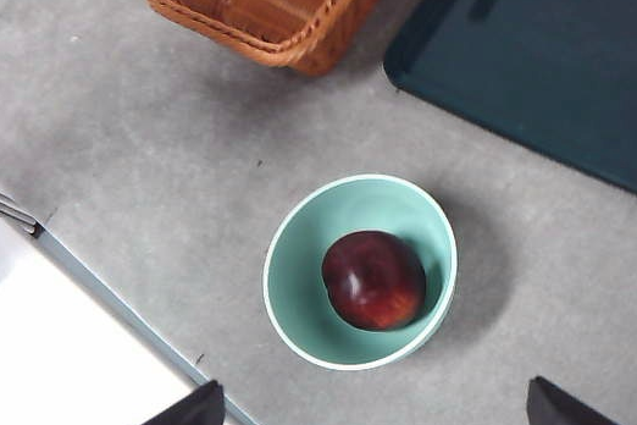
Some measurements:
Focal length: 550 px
- Find the true width of the plum at (372, 272).
- 5.8 centimeters.
- Could you estimate how far the pale green bowl at (364, 202) is from the camera?
- 35.8 centimeters.
- How far away from the viewer does the plum at (372, 272) sit?
- 30.9 centimeters.
